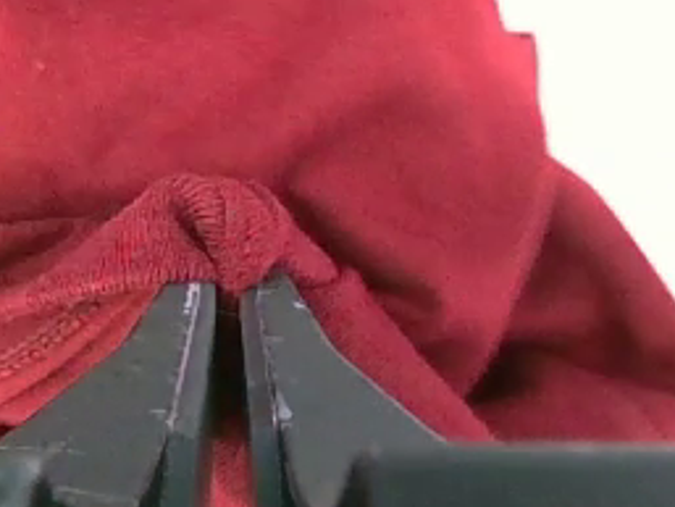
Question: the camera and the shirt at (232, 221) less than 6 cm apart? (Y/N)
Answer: N

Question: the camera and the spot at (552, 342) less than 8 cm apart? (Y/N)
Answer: N

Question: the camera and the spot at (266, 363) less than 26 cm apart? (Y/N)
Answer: Y

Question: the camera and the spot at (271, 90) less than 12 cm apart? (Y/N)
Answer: N

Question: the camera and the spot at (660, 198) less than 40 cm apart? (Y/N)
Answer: Y

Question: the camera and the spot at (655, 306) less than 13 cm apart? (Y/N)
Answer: N

